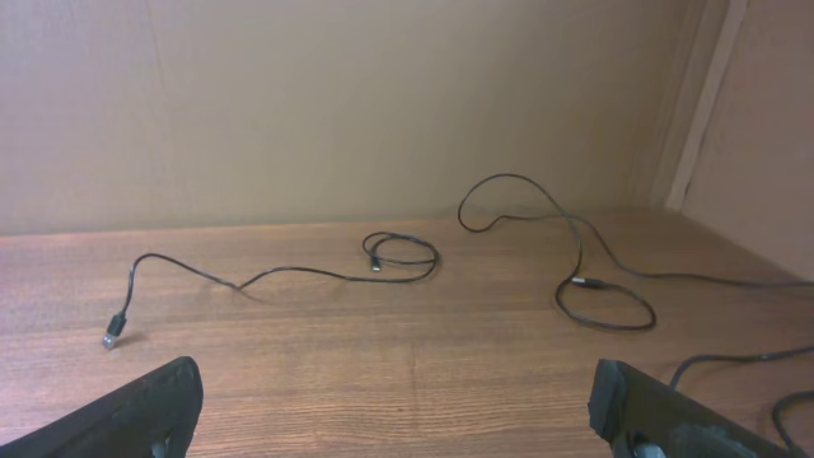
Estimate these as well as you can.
What left-right shift would put the TCP in line with the small plug at pixel (x=117, y=322)? Answer in centimetres.
Close to 26.8 cm to the left.
How far is the small plug at pixel (x=117, y=322) beyond where the jaws currently end, along the gripper axis? Answer in centimetres.
Around 23.6 cm to go.
